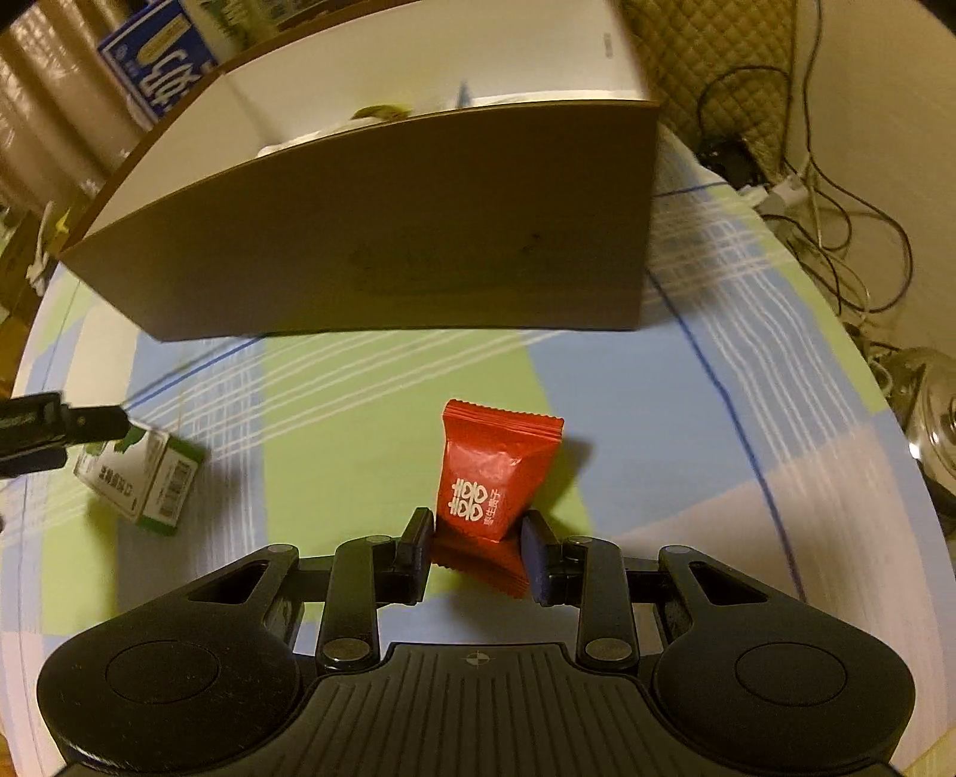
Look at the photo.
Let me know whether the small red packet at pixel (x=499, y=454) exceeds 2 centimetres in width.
Yep
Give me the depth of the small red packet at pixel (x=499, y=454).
The small red packet at pixel (x=499, y=454) is at a depth of 14.0 centimetres.
